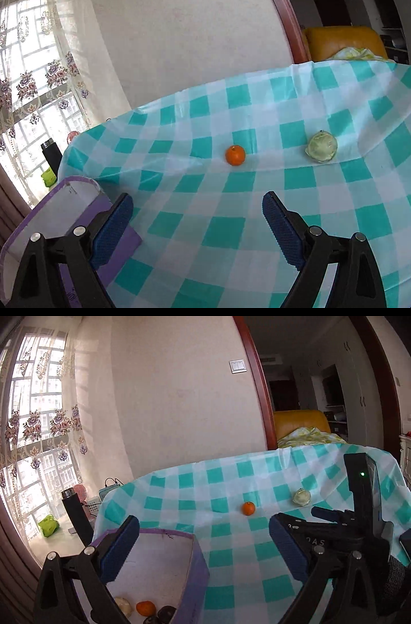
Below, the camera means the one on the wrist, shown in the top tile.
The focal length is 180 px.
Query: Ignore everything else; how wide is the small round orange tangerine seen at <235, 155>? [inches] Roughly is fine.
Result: approx. 2 in
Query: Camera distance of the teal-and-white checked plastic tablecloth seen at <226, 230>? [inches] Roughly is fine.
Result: approx. 10 in
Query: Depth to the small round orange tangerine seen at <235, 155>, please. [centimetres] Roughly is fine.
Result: approx. 36 cm
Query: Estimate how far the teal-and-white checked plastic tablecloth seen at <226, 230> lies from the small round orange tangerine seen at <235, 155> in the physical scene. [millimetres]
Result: approx. 165 mm
